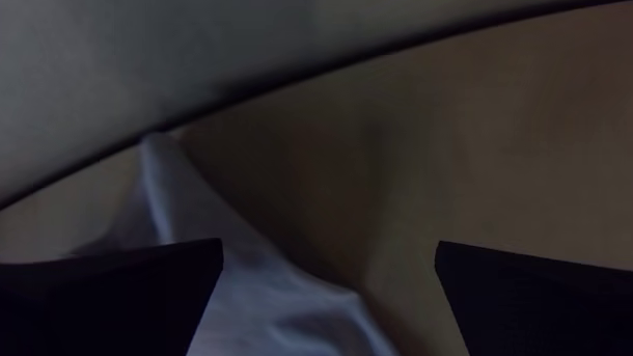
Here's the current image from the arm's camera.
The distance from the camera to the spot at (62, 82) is 6.2 in.
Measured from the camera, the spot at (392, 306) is 6.0 in away.
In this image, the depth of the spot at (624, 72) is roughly 5.2 in.
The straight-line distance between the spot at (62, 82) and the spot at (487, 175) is 8.9 in.
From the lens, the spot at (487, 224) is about 5.7 in away.
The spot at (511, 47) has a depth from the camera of 6.0 in.
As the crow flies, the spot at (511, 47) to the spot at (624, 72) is 2.8 in.
